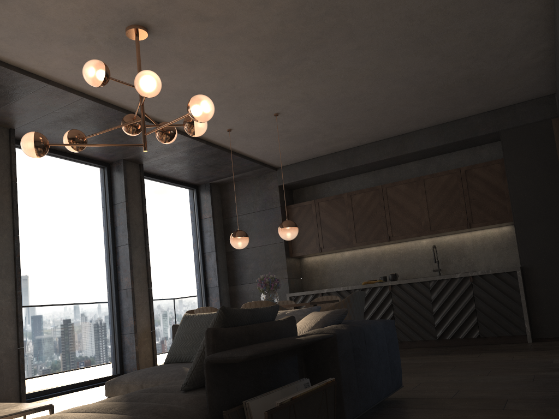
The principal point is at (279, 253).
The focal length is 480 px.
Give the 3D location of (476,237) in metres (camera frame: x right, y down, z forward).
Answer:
(2.81, -0.24, 6.88)

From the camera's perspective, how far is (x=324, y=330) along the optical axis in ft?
9.25

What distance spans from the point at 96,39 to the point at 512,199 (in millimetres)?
5148

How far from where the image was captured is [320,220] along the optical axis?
25.4 ft

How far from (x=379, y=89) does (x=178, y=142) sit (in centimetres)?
261

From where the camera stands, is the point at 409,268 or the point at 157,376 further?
the point at 409,268

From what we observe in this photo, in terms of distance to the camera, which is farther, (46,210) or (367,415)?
(46,210)

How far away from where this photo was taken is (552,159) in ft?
19.7

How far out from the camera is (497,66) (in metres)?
5.13

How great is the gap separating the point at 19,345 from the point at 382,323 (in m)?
3.85

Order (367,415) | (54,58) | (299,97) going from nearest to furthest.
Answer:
(367,415), (54,58), (299,97)

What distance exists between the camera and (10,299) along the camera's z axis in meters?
5.07

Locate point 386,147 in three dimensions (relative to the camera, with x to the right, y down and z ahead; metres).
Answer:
(1.58, -1.57, 7.11)

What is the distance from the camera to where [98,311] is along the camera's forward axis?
20.8ft

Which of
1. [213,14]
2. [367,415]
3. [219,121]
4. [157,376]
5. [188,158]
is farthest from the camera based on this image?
[188,158]

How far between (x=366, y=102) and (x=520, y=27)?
180 centimetres

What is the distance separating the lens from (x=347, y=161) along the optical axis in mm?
7410

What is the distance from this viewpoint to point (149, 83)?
11.1 ft

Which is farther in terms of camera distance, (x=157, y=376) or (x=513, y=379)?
(x=513, y=379)

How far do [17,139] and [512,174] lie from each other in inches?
241

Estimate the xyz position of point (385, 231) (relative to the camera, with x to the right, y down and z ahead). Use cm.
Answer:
(158, -33, 720)

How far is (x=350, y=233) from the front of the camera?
7479 millimetres

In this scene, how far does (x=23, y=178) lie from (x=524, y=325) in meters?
6.35
